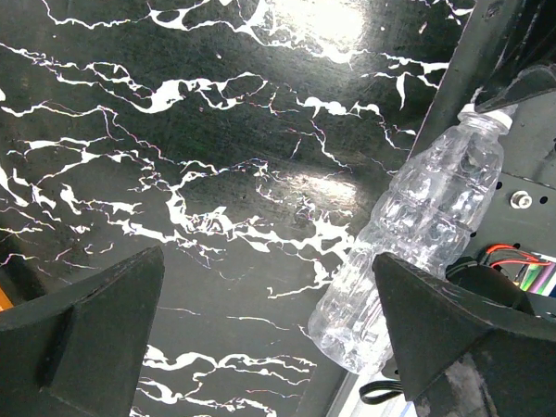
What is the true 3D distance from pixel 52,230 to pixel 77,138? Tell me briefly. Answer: Close to 7.5 cm.
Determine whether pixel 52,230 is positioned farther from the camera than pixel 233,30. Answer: Yes
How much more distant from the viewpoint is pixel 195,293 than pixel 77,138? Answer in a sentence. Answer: It's 4.6 cm deeper.
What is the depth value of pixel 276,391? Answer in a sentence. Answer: I'd estimate 33.4 cm.
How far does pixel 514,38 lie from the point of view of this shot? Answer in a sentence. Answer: I'd estimate 24.2 cm.
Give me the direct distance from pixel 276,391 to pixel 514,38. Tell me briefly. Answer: approx 34.0 cm
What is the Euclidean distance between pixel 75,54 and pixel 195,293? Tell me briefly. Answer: 19.0 cm or so.
